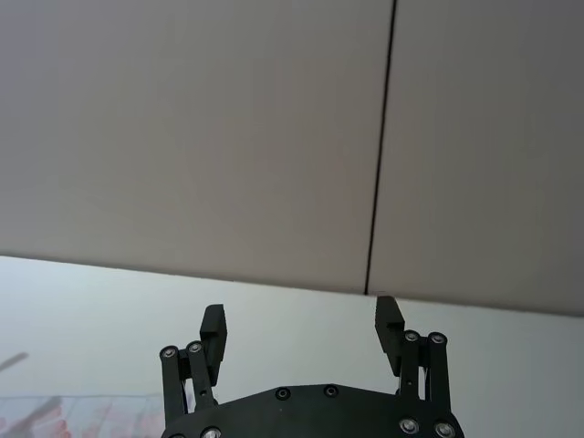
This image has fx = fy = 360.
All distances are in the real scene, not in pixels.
| Euclidean distance the spot at 23,119 to the spot at 177,109 | 21.9 cm |
| the spot at 536,411 to the spot at 388,229 dist | 21.1 cm |
| depth of the spot at 50,183 | 48.6 cm |
| the spot at 233,263 distance from the spot at 337,69 | 26.9 cm |
| the spot at 23,119 depth estimate | 44.8 cm |
| the spot at 337,69 range from camera | 33.8 cm |
